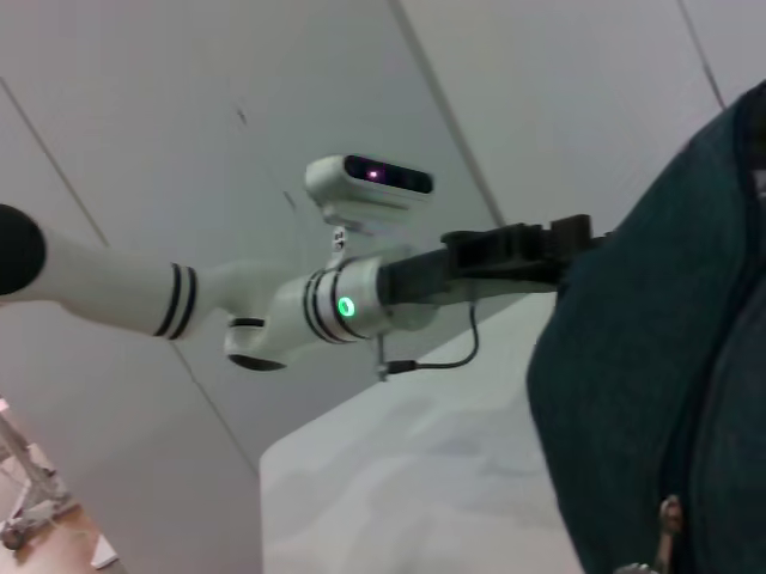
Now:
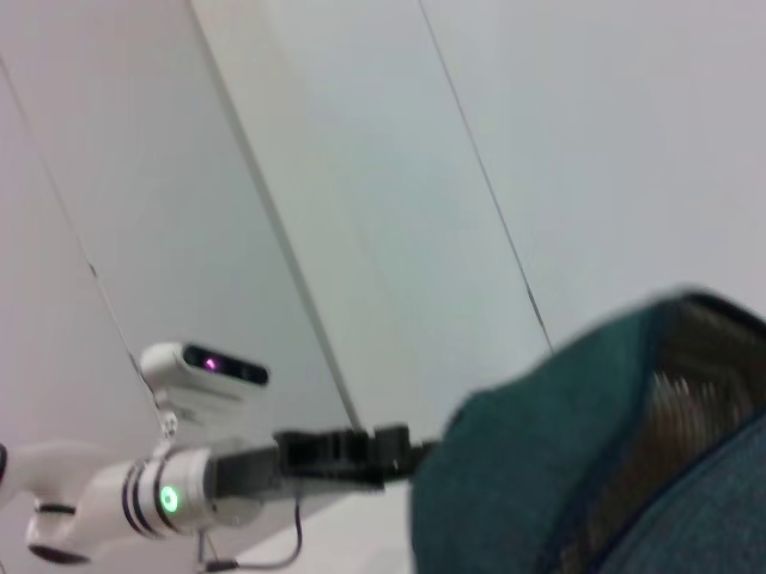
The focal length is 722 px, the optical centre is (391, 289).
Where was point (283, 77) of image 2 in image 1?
out of view
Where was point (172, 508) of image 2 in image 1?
[350, 316]
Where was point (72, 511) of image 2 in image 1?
[261, 323]
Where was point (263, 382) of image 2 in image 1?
[428, 188]
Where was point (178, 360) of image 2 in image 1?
[342, 174]
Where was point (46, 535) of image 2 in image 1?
[242, 345]
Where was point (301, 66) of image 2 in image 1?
out of view
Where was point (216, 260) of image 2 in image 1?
[358, 92]
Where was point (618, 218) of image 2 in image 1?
out of view
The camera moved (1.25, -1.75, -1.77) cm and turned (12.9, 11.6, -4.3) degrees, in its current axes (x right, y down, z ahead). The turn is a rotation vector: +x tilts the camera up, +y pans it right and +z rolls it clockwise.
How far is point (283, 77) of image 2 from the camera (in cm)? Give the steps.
Match in image 1: out of view, so can't triangulate
Estimated depth ≈ 107.5 cm
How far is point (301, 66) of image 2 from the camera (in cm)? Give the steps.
Match in image 1: out of view, so can't triangulate
Estimated depth ≈ 100.5 cm
